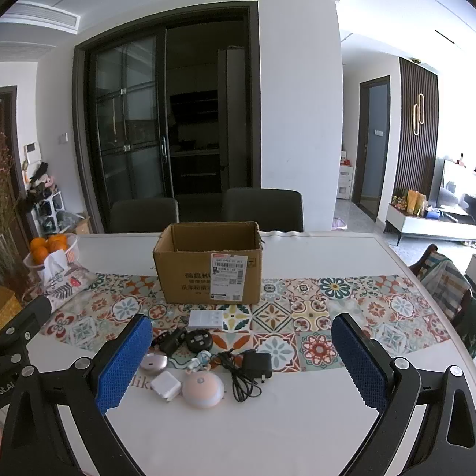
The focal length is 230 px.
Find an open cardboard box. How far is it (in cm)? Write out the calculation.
Location: (208, 267)
Endpoints: (154, 263), (261, 263)
Size in the image = 261 - 154 = 107 px
Real size ~ 22.9 cm
Distance = focal length * real size / size in the image = 230 * 22.9 / 107 = 49.2 cm
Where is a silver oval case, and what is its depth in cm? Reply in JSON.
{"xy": [153, 363], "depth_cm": 36.0}
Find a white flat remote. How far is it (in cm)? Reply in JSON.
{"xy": [206, 320], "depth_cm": 47.4}
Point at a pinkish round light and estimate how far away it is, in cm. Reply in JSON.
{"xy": [203, 391], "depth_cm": 31.3}
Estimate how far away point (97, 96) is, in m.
1.288
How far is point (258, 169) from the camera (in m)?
1.547
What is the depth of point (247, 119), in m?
1.532
